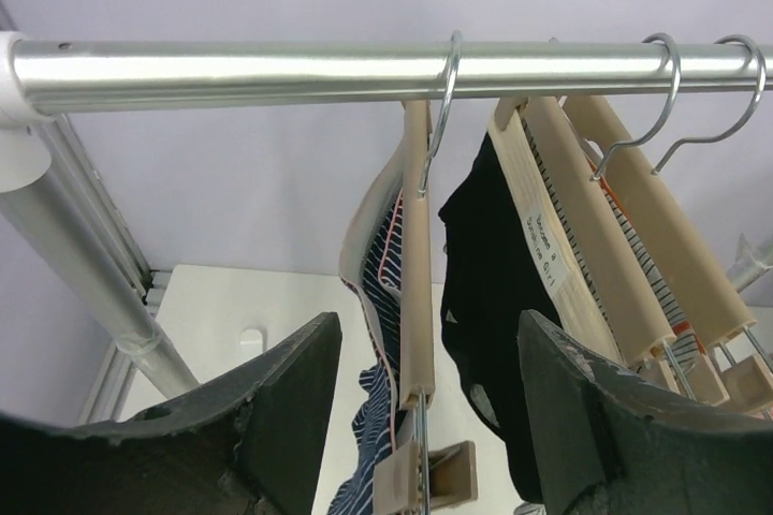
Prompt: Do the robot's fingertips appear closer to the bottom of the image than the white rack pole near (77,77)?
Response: Yes.

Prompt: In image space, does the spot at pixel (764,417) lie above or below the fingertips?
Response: The spot at pixel (764,417) appears below the fingertips in the picture.

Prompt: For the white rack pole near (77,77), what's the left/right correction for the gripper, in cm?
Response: Roughly 9.9 cm left.

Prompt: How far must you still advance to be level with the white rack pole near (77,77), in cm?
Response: 4.2 cm forward.

